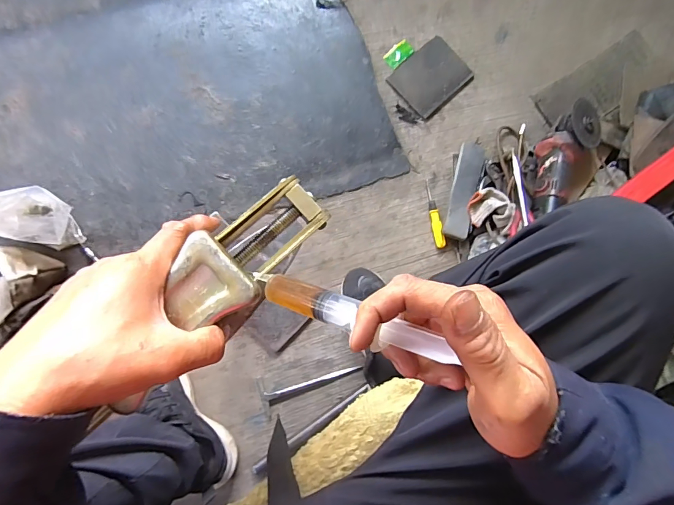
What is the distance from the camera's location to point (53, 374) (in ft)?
0.701

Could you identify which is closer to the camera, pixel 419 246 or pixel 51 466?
pixel 51 466

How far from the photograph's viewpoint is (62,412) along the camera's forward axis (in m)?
0.215

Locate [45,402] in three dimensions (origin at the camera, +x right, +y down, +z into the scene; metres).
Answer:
(-0.148, 0.077, 0.210)

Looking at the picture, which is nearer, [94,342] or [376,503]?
[94,342]

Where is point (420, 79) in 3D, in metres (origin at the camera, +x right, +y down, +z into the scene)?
(0.160, -0.330, 0.757)

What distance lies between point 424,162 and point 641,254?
1.671 feet

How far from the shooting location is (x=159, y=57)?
26.98 inches

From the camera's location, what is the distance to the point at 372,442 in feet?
1.486

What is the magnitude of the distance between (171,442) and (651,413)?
20.09 inches

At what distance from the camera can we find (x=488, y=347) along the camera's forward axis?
0.586ft

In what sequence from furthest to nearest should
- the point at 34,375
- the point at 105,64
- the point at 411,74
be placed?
the point at 411,74
the point at 105,64
the point at 34,375

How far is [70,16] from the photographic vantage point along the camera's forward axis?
66.9cm

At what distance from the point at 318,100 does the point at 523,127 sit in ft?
1.305

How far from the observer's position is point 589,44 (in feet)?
2.568

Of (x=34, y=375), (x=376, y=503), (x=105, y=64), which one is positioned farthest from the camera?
(x=105, y=64)

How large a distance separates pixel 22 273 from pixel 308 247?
0.412 metres

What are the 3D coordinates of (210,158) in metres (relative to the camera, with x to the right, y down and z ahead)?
(-0.214, -0.160, 0.690)

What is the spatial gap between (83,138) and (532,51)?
0.841m

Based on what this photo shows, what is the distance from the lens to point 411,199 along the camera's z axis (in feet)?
2.464

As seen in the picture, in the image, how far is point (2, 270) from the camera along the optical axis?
54.8cm

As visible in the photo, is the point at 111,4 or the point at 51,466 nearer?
the point at 51,466

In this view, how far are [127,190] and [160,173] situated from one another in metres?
0.058
